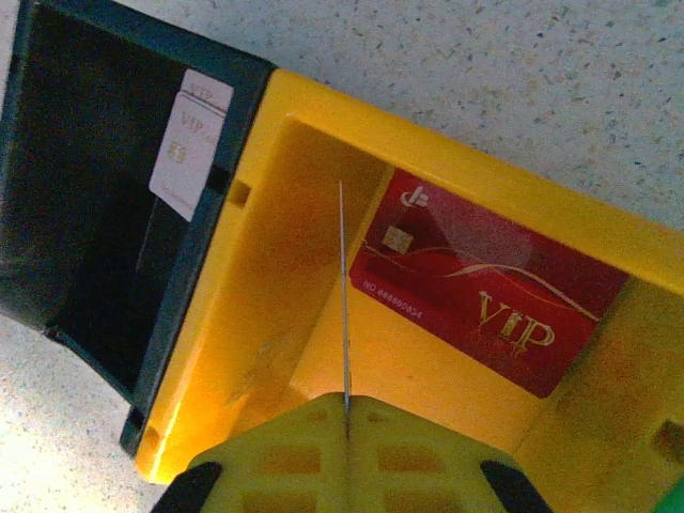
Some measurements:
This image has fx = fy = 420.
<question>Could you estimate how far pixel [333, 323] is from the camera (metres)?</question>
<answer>Roughly 0.191 m.</answer>
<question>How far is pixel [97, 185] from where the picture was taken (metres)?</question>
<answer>Roughly 0.206 m.</answer>
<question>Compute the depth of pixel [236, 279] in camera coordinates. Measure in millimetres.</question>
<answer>Roughly 126 mm.</answer>
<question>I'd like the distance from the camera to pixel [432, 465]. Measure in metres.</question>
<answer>Roughly 0.067 m.</answer>
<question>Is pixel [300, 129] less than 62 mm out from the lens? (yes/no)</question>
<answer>No.</answer>
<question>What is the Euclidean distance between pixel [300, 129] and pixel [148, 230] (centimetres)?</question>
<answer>Roughly 16.4 cm.</answer>
